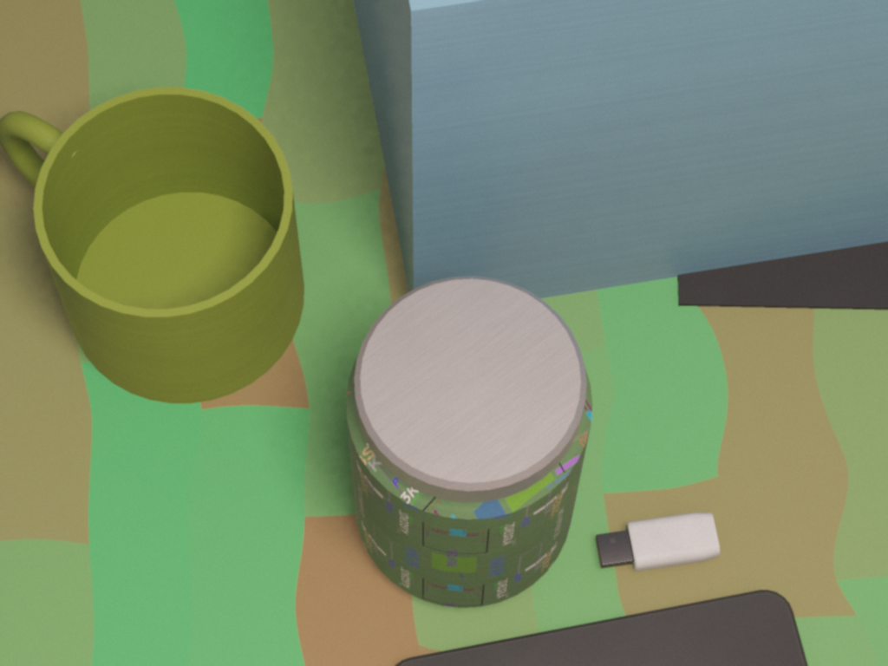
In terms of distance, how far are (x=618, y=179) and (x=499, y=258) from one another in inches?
2.52

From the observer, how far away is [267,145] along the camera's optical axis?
0.756m

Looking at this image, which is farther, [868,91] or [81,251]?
[81,251]

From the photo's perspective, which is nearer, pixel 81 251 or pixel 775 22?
pixel 775 22

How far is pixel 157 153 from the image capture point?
79.9 cm

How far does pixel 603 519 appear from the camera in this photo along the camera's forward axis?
782mm

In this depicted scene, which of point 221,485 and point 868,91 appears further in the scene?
point 221,485

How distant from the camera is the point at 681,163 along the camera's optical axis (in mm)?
734

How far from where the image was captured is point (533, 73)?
659mm

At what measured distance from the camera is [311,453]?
792 millimetres

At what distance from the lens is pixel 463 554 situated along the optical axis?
0.704 m

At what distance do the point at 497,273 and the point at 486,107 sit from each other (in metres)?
0.128

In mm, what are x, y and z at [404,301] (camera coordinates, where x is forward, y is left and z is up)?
(679, 13, 10)

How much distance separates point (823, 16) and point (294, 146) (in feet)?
0.851

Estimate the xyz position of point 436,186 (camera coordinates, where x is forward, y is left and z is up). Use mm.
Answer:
(717, 3, 50)

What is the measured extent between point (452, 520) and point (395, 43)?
0.517 ft

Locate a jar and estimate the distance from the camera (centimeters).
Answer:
(466, 440), 66.0 centimeters

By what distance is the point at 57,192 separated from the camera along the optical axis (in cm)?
76.5
